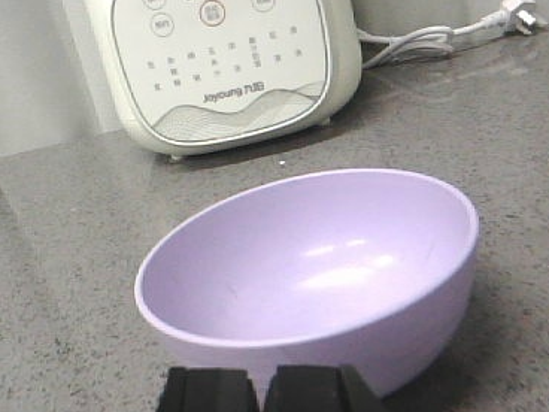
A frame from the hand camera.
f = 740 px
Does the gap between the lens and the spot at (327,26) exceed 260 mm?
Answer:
yes
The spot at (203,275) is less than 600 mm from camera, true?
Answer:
yes
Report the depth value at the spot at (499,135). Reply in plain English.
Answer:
I'd say 493 mm.
